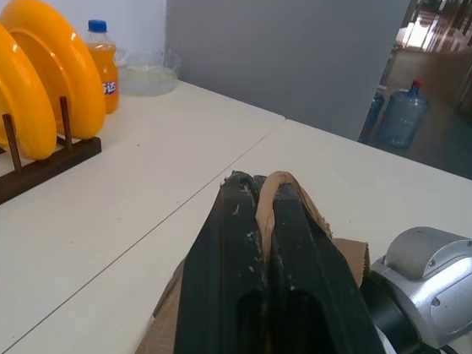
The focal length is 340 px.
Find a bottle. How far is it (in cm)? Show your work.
Position in the image: (100, 46)
Endpoints: (93, 20), (118, 102)
Apparent span = √((118 − 93)² + (102 − 20)²) = 86 px
Real span ≈ 14.4 cm
Distance from the camera = focal length × real span / apparent span = 340 × 14.4 / 86 = 56.9 cm
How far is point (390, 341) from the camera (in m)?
0.21
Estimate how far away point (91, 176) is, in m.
0.44
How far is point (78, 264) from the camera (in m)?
0.32
